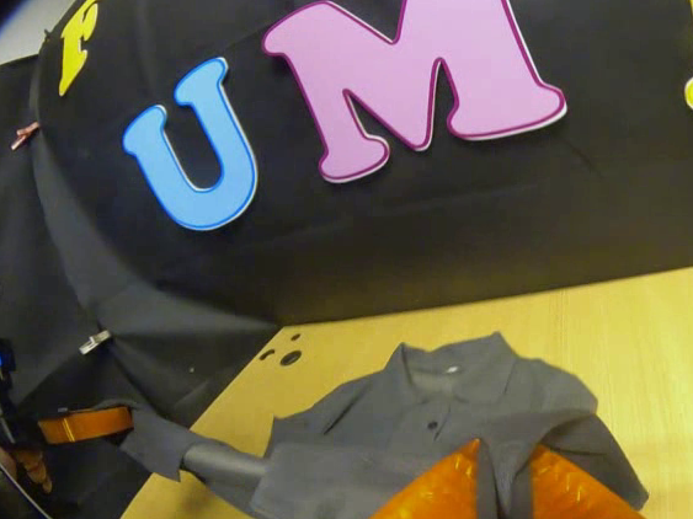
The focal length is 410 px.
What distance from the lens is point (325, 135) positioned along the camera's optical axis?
21.29 inches

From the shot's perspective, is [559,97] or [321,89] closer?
[559,97]

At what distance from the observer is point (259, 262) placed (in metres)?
0.774

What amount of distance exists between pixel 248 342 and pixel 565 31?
37.23 inches

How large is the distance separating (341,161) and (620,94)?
1.268 feet

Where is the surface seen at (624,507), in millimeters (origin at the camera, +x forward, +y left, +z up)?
(64, -64, -75)

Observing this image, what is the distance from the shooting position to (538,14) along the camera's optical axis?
13.18 inches

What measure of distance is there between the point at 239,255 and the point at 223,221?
0.304 ft

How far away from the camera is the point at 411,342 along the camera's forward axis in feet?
2.133

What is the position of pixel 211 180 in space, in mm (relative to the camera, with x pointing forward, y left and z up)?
(672, 252, 155)

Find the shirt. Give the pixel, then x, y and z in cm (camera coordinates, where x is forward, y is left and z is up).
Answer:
[417, 413], at (46.7, -8.0, -22.4)

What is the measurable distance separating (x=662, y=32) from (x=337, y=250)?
2.001 feet

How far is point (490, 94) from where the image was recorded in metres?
0.418

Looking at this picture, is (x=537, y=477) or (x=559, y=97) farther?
(x=559, y=97)

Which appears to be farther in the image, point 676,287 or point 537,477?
point 676,287

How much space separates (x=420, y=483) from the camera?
104 mm

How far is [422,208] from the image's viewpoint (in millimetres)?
566

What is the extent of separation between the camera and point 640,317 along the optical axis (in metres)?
0.423
